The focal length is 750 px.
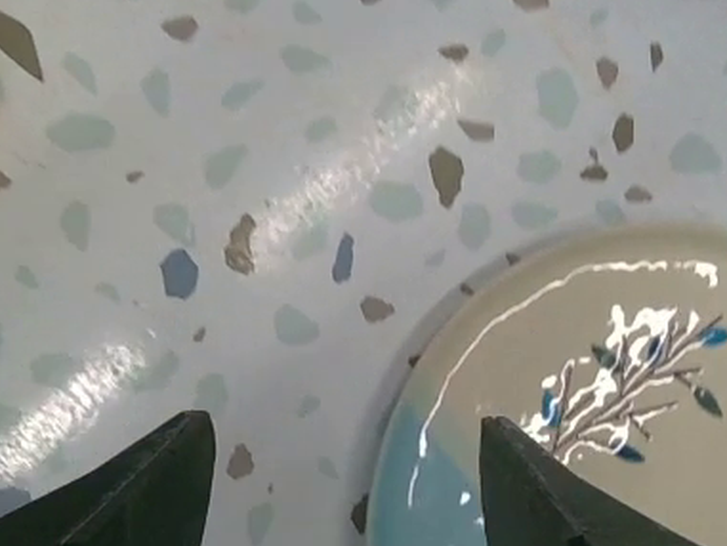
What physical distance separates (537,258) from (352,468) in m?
0.095

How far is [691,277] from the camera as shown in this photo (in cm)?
26.2

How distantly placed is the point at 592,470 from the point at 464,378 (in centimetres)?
5.4

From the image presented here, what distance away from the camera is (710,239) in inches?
10.37

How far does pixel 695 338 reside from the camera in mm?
259

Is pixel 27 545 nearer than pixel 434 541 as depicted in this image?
Yes

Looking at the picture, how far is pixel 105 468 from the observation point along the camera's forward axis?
0.360ft

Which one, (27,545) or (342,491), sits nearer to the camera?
(27,545)

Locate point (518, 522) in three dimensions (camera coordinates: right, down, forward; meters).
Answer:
(0.023, 0.037, 0.107)

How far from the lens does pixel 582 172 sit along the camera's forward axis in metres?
0.264

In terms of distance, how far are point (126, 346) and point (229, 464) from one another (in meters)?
0.050

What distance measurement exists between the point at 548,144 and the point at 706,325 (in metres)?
0.086

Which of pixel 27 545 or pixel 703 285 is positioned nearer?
pixel 27 545

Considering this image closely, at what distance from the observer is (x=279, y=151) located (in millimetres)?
252

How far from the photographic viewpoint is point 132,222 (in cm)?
24.3

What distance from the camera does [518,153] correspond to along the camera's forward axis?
0.262m

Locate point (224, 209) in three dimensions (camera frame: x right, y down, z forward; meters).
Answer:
(-0.046, -0.021, 0.247)

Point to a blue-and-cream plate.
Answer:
(718, 478)
